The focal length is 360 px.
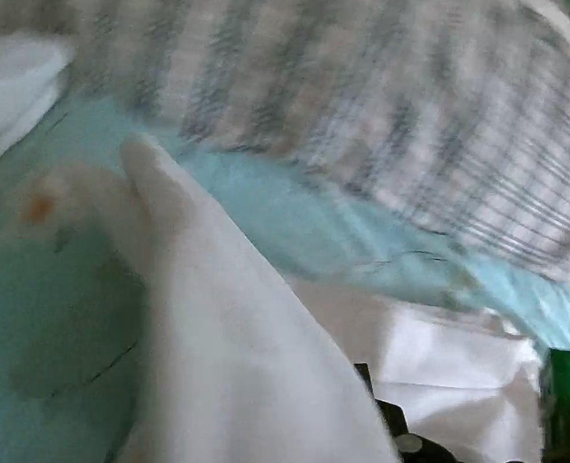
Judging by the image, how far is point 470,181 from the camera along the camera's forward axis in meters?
0.459

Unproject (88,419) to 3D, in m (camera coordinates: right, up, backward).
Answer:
(-0.126, -0.108, -0.176)

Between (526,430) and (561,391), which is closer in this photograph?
(561,391)

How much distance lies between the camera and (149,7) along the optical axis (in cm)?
34.9

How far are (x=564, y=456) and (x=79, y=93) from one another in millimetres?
599

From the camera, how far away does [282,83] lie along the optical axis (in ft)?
1.335

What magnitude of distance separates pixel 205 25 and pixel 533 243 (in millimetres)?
595

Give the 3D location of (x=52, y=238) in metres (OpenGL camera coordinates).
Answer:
(-0.211, 0.001, -0.276)

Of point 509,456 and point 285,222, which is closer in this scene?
point 509,456

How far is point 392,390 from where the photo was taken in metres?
0.269

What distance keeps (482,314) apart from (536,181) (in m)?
0.255

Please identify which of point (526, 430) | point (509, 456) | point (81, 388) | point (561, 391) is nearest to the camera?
point (561, 391)

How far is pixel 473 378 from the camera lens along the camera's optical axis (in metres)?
0.310

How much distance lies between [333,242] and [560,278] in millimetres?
490

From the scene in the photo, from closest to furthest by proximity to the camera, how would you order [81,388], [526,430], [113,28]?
1. [81,388]
2. [526,430]
3. [113,28]

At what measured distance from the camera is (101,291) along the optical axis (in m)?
0.260

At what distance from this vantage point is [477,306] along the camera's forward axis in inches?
16.72

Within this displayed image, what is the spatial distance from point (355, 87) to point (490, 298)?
1.102 feet

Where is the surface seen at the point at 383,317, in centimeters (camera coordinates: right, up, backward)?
(8.8, -7.6, -30.7)

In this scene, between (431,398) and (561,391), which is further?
(431,398)

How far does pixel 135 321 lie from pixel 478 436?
1.043ft

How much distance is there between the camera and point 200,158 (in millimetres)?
424

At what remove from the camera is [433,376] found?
292 millimetres
